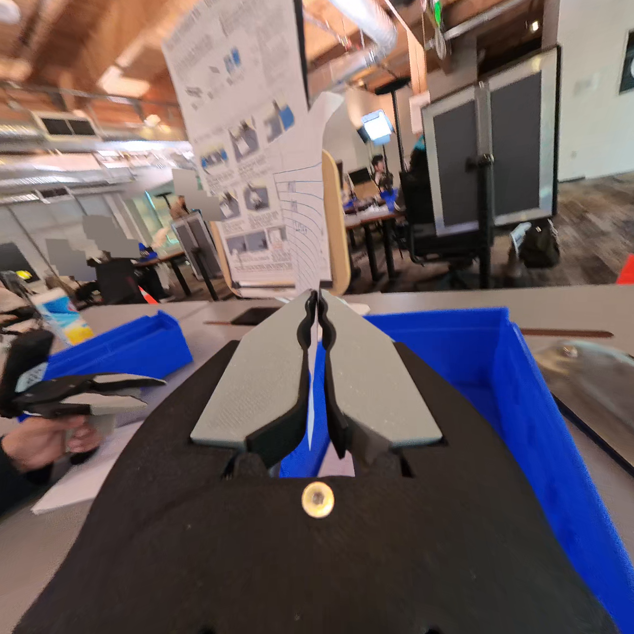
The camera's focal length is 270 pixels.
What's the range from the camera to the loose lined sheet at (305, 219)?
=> 17.0cm
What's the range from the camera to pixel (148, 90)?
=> 456.6cm
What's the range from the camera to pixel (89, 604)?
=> 3.8cm
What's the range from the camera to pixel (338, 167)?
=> 344.5cm
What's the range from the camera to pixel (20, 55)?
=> 315.3cm
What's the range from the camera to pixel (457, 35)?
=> 483.4cm
